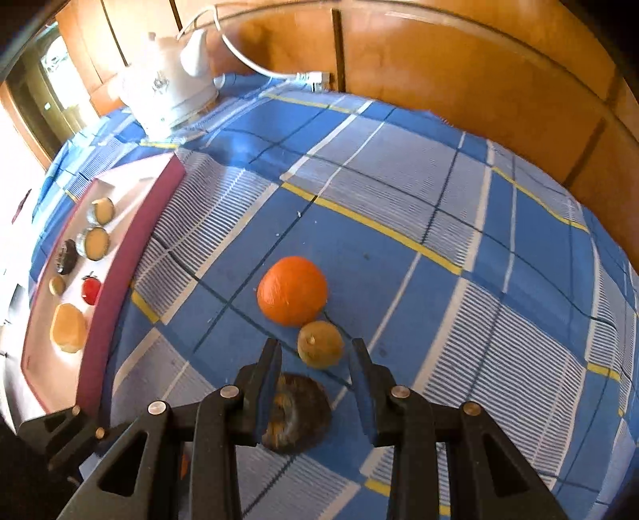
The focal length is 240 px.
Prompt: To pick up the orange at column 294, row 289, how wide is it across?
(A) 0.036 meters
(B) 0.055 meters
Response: A

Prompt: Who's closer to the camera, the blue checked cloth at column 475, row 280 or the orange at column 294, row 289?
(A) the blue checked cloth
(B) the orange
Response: B

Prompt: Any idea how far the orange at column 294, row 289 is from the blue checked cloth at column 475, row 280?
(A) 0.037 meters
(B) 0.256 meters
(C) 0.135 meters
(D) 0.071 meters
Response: C

